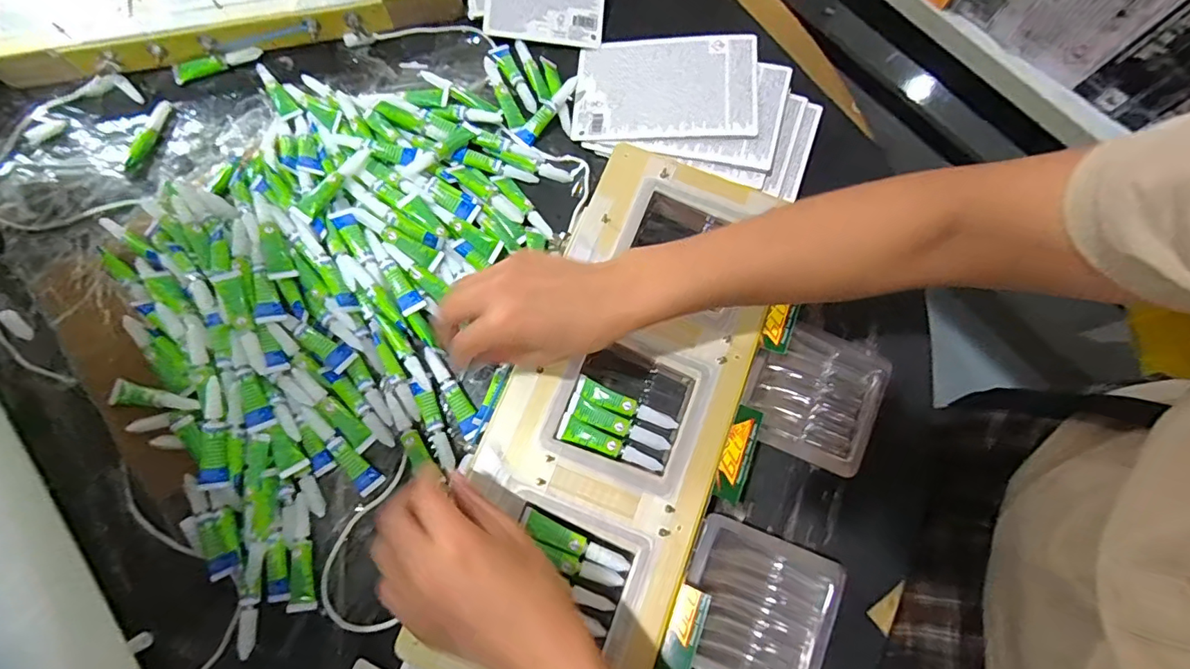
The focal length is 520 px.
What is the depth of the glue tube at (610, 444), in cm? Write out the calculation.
Opposite edges: (559, 425), (663, 470)
Physical span ≈ 8.5 cm
Span in the image = √((663 − 559)² + (470 − 425)²) = 113 px
Distance from the camera = focal length × physical span / span in the image = 520 × 8.5 / 113 = 39.1 cm
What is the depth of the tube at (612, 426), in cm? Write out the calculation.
Opposite edges: (569, 402), (668, 450)
Physical span ≈ 8.4 cm
Span in the image = √((668 − 569)² + (450 − 402)²) = 110 px
Distance from the camera = focal length × physical span / span in the image = 520 × 8.4 / 110 = 39.7 cm
